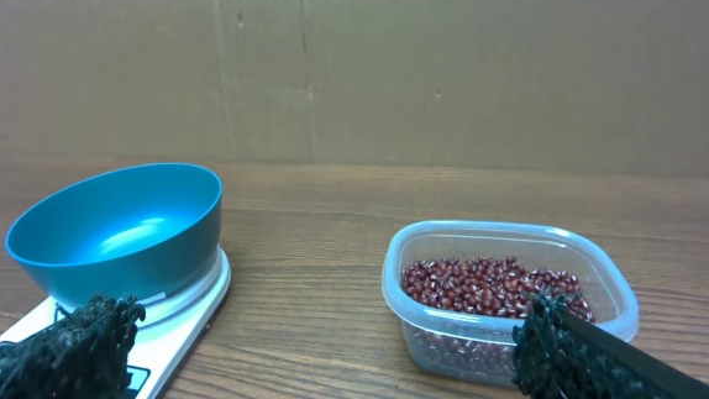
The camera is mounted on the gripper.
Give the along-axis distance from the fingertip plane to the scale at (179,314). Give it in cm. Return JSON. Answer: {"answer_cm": 17.5}
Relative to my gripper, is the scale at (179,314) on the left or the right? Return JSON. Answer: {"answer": "left"}
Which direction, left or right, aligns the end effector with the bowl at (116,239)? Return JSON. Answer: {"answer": "left"}
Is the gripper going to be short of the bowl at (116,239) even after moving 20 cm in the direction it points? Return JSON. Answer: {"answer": true}
